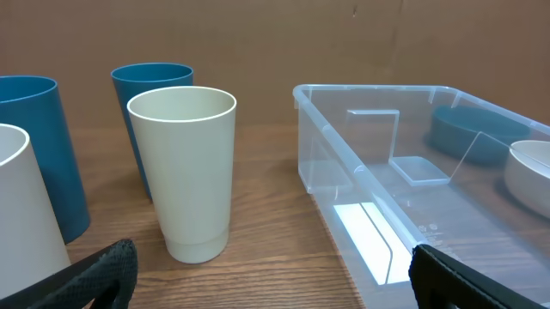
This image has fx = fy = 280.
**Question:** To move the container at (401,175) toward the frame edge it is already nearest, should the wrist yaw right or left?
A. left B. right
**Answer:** A

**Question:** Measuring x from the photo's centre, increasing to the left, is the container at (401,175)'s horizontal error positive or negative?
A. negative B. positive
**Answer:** A

